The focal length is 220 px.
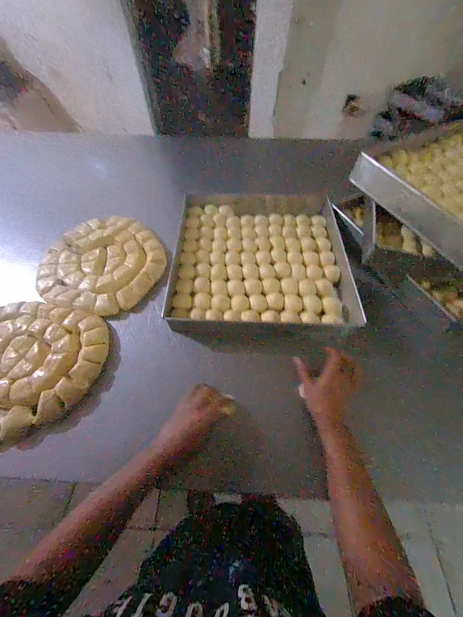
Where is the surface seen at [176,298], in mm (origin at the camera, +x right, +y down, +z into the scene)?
(-126, -23, 507)

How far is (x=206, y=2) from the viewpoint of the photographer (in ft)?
1.631

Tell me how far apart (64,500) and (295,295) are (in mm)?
563

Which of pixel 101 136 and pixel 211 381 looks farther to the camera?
pixel 101 136

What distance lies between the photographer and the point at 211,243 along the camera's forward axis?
0.597 metres

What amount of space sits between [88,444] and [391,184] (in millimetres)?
798

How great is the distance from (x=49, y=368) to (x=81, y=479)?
0.204 m

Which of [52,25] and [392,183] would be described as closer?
[392,183]

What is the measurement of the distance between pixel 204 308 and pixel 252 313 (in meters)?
0.109

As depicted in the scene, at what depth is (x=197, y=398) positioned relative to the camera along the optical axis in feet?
1.315

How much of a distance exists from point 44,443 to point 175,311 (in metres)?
0.321

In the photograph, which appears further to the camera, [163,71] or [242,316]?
[163,71]

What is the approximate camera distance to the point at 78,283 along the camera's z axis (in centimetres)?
53.6

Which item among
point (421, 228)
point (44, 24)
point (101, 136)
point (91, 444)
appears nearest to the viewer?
point (91, 444)

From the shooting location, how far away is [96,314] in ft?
1.607

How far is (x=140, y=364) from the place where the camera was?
464 mm

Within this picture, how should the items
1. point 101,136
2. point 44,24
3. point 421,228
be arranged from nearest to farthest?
point 421,228 → point 44,24 → point 101,136

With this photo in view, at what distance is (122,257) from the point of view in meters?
0.576

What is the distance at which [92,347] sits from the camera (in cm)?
46.1

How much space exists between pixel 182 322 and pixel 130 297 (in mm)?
150

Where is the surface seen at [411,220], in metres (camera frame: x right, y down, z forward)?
(0.389, -0.189, 0.477)

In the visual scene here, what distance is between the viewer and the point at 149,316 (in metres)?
0.518

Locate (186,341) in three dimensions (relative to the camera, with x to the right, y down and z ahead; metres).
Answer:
(-0.098, 0.071, 0.481)
